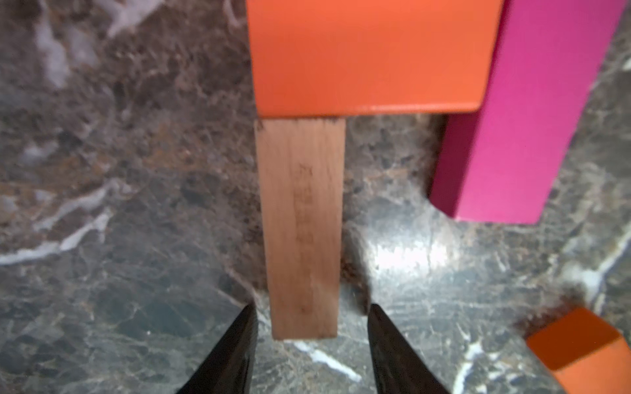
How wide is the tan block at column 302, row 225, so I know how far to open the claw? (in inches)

0.9 in

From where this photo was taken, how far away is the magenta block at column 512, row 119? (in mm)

60 mm

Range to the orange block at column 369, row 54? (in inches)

2.1 in

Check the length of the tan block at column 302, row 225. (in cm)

7.3 cm

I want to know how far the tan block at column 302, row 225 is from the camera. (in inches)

2.7 in

